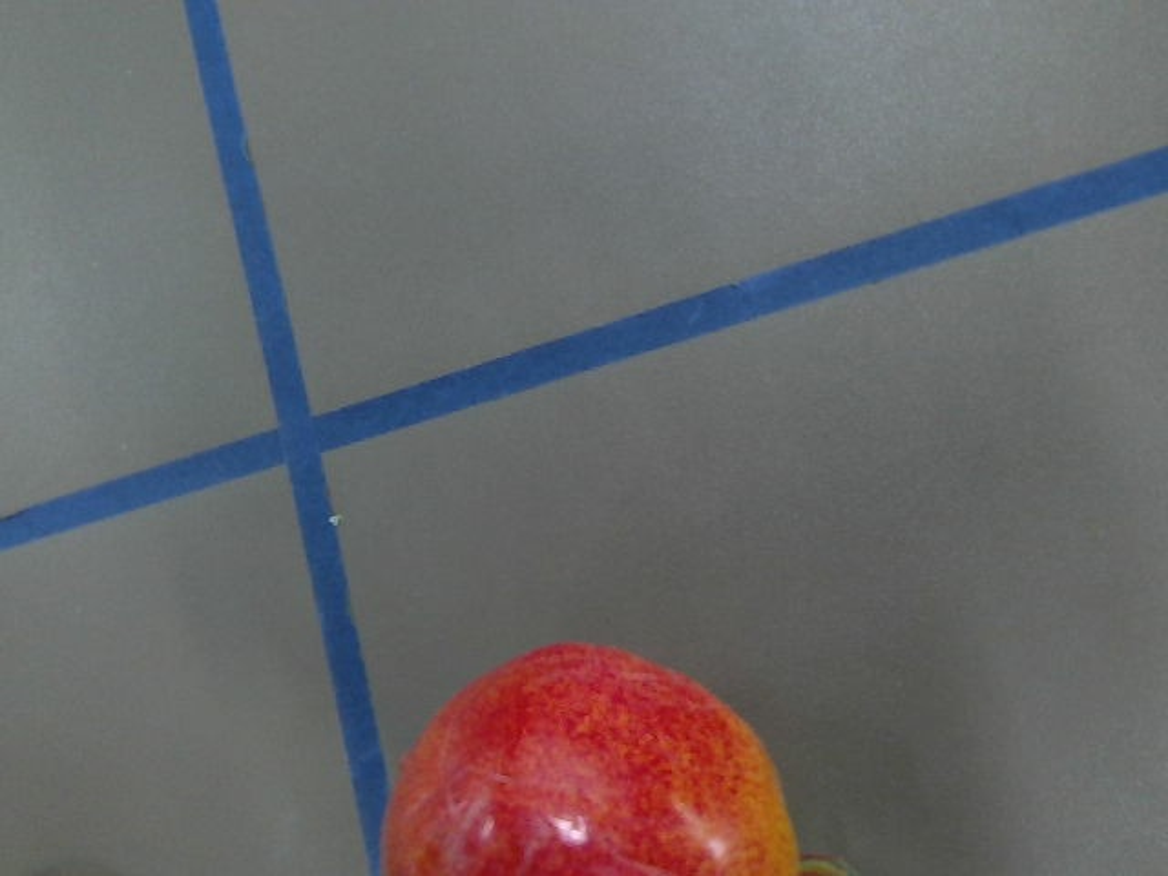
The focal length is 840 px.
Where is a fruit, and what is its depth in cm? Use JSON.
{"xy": [581, 761], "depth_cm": 14.4}
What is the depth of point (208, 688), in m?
0.23
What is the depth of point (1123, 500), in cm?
18.2
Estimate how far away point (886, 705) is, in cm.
18.9
